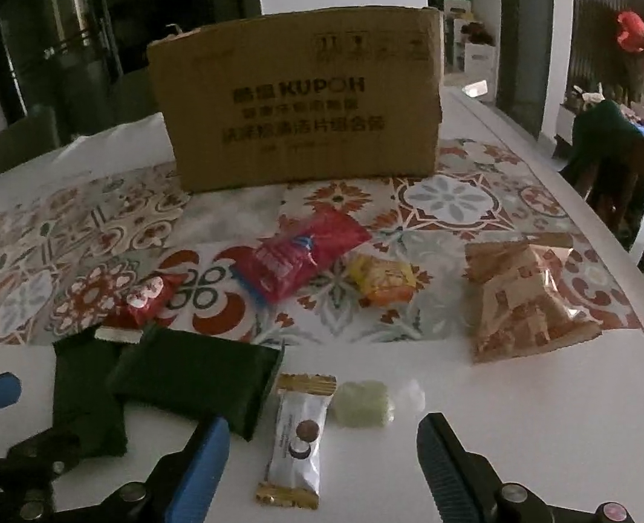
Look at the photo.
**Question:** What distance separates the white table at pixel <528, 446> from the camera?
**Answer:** It's about 13.1 cm away.

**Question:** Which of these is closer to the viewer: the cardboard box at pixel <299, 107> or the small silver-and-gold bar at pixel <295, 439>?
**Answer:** Going with the small silver-and-gold bar.

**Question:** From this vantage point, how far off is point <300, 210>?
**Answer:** Point <300, 210> sits about 29.4 cm away.

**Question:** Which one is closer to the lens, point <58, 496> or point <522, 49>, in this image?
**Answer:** Closer: point <58, 496>

